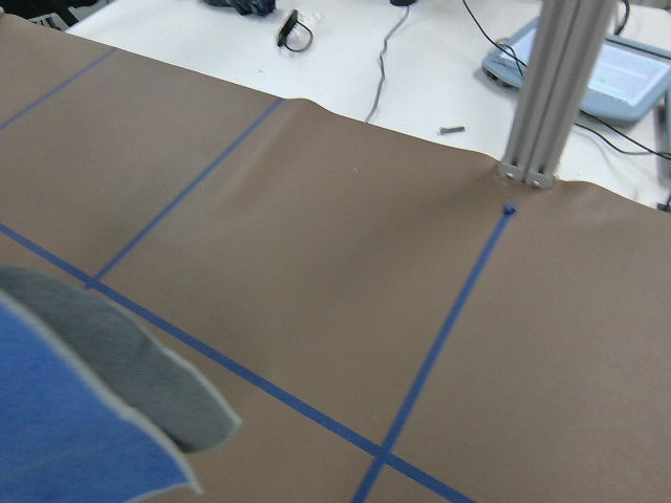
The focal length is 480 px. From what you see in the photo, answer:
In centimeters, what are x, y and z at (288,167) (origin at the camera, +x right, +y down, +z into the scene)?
(-6.1, -10.6, 61.9)

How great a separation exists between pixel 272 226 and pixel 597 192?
373mm

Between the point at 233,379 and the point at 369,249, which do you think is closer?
the point at 233,379

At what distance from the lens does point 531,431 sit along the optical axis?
0.421m

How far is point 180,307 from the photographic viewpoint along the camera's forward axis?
526 millimetres

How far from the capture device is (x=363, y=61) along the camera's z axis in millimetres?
863

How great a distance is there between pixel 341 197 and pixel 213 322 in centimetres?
20.7

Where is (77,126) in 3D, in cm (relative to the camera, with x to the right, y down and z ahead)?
(-38.0, -18.1, 70.9)

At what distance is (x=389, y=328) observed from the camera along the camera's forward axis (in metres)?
0.487

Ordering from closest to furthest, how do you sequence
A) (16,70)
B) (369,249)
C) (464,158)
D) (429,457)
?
(429,457) → (369,249) → (464,158) → (16,70)

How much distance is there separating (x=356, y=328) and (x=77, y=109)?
1.835 ft

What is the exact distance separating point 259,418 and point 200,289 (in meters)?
0.161

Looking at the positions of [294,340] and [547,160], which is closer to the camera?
[294,340]

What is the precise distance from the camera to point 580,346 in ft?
1.495

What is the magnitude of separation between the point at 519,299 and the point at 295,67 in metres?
0.590

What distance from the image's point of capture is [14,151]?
0.696 m

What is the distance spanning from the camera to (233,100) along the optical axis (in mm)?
702

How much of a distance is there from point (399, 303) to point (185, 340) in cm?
22.6

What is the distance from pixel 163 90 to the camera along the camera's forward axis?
733 millimetres

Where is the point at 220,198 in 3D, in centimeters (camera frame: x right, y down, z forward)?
(-14.5, -6.4, 60.4)

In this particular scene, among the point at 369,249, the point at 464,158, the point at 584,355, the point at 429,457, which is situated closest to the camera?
the point at 429,457

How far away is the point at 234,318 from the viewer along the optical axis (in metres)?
0.512

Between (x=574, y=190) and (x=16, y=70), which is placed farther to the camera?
(x=16, y=70)
